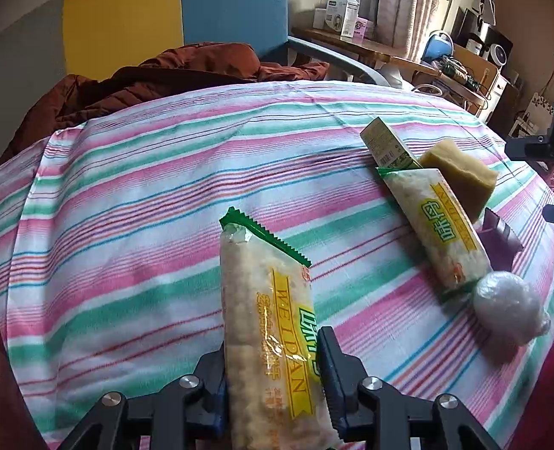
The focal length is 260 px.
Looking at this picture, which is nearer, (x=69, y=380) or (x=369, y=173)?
(x=69, y=380)

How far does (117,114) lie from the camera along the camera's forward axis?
282 mm

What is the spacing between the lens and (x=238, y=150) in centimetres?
22.6

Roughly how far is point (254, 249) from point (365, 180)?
6.07 inches

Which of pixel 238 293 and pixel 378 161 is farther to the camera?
pixel 378 161

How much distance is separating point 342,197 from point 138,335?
170 mm

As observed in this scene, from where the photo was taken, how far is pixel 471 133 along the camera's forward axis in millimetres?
409

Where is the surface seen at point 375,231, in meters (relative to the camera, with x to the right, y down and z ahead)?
(0.071, 0.003, 0.180)

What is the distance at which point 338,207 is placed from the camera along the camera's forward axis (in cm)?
19.2

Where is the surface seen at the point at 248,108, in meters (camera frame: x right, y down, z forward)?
(-0.034, -0.141, 0.292)

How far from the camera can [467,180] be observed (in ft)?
0.599

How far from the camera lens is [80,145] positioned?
0.232 metres

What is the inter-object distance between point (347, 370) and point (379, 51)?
1.120m

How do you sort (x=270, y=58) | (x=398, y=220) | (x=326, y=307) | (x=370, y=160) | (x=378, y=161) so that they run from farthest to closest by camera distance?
1. (x=270, y=58)
2. (x=370, y=160)
3. (x=378, y=161)
4. (x=398, y=220)
5. (x=326, y=307)

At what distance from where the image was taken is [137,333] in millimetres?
112

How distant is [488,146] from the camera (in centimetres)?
38.4

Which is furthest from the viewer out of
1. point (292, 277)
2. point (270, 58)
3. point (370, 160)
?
point (270, 58)

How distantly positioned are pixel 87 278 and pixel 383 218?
21.1cm

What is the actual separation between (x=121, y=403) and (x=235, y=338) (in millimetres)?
46

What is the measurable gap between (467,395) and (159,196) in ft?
0.809

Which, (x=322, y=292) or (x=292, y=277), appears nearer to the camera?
(x=292, y=277)

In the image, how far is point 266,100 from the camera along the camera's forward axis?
31.5cm

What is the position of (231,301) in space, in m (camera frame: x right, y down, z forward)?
(-0.017, 0.028, 0.091)
